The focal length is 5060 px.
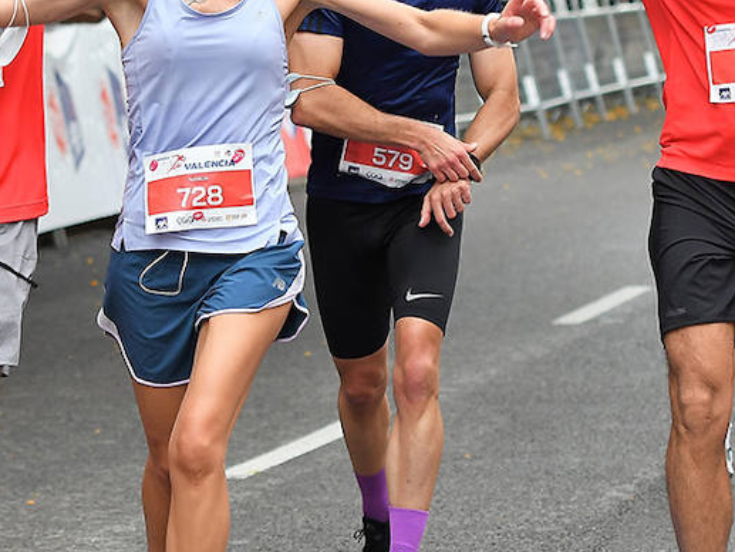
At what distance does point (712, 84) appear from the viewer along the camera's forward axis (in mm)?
11752

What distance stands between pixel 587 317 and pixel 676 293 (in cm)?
1205

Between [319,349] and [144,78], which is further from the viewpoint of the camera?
[319,349]

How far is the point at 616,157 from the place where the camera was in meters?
40.7

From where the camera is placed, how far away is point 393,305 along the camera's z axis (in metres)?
13.3

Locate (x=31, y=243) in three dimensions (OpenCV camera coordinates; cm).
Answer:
(-80, -8, 1206)

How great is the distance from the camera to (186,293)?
1126 cm

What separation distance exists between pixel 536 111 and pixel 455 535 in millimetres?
30082

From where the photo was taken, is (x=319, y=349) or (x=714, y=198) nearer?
(x=714, y=198)

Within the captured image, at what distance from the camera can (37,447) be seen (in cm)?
1815

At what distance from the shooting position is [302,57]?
1343 centimetres

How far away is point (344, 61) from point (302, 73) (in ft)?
0.47

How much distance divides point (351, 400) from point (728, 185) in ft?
6.14

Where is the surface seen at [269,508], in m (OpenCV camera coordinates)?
(-0.31, 0.73, 15.94)

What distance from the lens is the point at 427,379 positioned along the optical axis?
1294cm

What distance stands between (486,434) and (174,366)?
7.05 meters

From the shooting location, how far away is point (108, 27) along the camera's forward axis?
101ft

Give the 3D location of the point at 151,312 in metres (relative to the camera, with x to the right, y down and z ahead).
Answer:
(-0.48, 0.08, 11.29)

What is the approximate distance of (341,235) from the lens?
528 inches

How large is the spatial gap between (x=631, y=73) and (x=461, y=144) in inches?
1469
